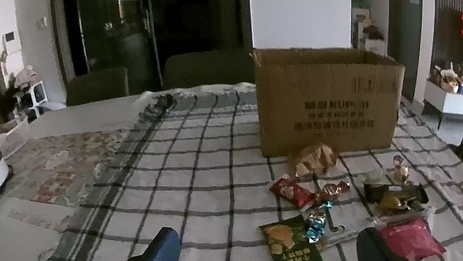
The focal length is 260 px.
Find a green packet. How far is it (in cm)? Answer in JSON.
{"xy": [297, 259], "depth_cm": 23.6}
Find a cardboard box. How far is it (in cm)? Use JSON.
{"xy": [339, 98], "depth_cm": 35.9}
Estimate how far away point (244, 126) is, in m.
0.514
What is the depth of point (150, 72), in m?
1.606
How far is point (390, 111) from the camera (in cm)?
37.4
